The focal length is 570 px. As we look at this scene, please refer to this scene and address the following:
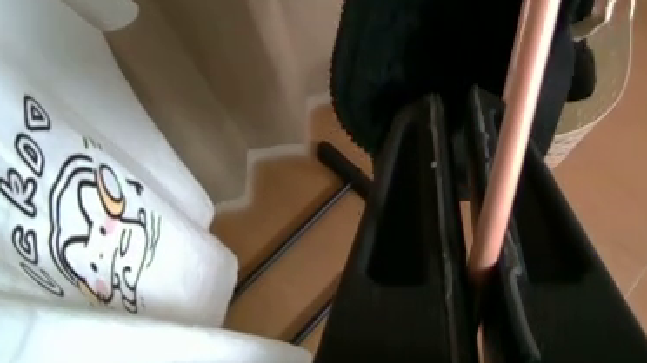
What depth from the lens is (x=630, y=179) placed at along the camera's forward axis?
4.187 feet

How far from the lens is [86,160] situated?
0.563 m

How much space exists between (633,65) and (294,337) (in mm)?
1103

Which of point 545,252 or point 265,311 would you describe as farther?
point 265,311

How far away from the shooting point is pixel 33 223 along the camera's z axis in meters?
0.468

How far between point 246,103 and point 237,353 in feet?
2.085

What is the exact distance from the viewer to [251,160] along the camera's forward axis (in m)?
1.390

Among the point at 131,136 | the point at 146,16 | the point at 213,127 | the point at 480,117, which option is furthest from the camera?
the point at 213,127

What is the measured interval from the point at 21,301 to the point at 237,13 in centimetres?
63.9

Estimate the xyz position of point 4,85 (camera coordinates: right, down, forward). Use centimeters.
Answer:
(-24.3, -7.5, 47.1)

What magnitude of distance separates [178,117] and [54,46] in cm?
43.9

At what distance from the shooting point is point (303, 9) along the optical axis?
1110 millimetres

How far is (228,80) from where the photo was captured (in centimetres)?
109.2

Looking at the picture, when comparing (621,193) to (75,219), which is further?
(621,193)

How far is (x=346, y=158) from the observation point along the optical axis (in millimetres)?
1356

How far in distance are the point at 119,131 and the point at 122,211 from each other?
11.0cm

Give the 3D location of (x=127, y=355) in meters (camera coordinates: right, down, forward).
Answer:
(-0.144, 0.129, 0.462)

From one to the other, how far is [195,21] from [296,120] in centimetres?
43.4

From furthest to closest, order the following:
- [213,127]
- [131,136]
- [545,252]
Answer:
[213,127]
[131,136]
[545,252]

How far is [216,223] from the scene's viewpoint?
4.485 ft

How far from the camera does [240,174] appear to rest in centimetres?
132.7

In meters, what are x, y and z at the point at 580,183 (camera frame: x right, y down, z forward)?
(0.617, 0.005, 1.295)

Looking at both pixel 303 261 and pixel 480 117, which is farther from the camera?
pixel 303 261
